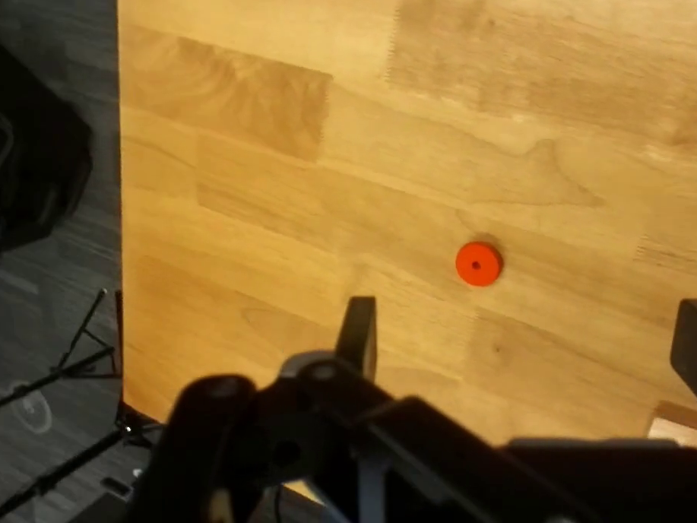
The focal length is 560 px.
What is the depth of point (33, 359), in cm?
202.5
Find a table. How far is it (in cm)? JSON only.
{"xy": [562, 189], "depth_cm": 41.1}
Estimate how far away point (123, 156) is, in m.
0.567
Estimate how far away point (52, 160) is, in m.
1.538
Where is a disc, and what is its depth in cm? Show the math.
Location: (479, 263)
Endpoints: (456, 256), (501, 271)
Size in the image = √((501 − 456)² + (271 − 256)²) = 47 px
Physical size ≈ 3.7 cm
Depth = focal length × physical size / size in the image = 560 × 3.7 / 47 = 44.1 cm
